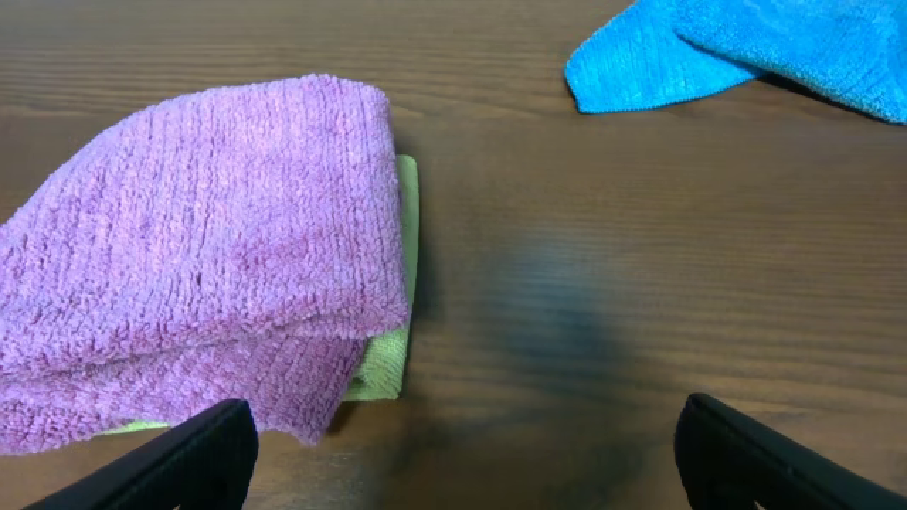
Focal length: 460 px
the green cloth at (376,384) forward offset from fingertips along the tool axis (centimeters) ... 7.4
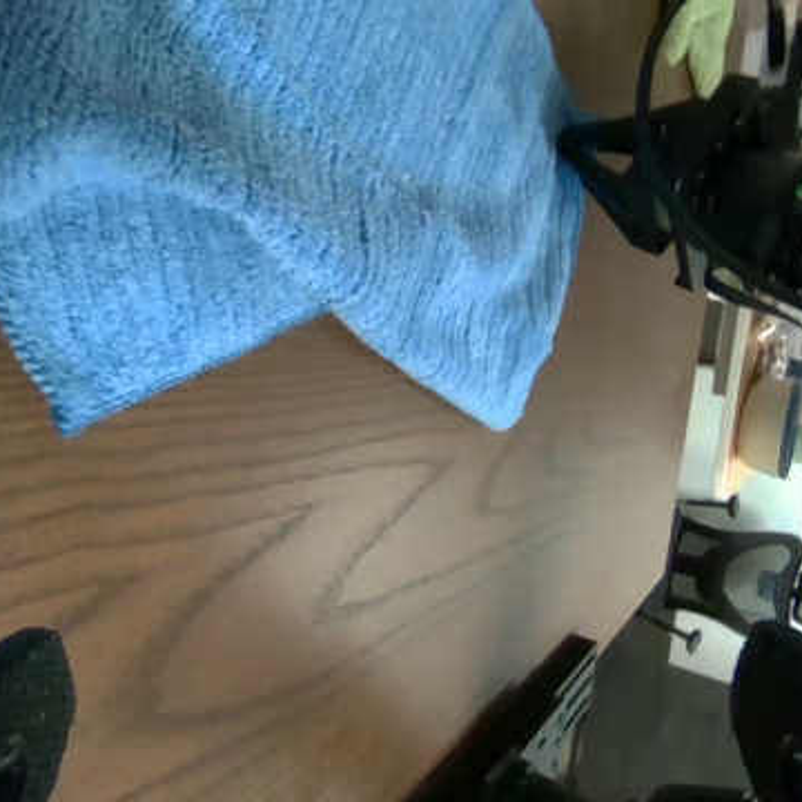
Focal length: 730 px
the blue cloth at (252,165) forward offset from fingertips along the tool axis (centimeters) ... 15.6
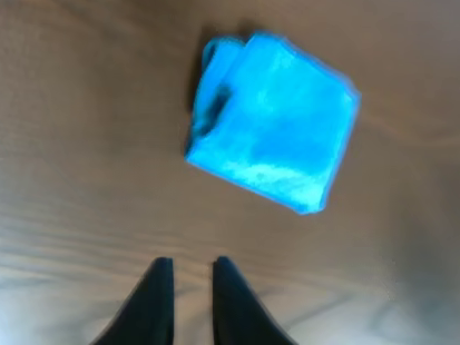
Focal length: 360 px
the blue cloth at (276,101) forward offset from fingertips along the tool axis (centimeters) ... 21.6
